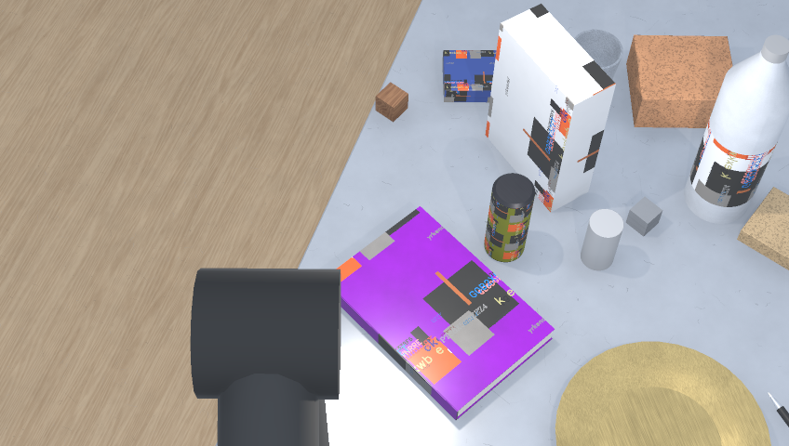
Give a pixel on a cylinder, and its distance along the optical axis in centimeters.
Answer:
[601,239], 165.1 centimeters

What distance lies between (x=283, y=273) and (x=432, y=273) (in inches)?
35.13

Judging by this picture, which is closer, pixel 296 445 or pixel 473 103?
pixel 296 445

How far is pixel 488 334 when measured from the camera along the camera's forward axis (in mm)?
1629

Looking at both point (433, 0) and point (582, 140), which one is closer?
point (582, 140)

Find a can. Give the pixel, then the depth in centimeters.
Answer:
(509, 216), 162.3 centimeters

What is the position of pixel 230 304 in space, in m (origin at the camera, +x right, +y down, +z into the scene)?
(-0.096, 0.047, 0.770)

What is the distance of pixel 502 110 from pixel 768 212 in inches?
14.75

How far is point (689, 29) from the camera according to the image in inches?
76.58

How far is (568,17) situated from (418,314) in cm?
57.0

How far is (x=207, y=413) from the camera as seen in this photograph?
2.586 meters

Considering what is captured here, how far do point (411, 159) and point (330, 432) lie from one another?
1.371ft

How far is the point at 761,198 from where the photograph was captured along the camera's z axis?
1.781m

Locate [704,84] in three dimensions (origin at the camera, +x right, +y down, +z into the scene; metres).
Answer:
(0.425, -0.190, 1.806)

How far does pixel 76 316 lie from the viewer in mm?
2699

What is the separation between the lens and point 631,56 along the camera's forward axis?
186.8 cm

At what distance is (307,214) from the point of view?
9.346 ft

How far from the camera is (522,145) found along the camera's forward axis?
1.740 meters

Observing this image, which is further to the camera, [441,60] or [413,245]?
[441,60]
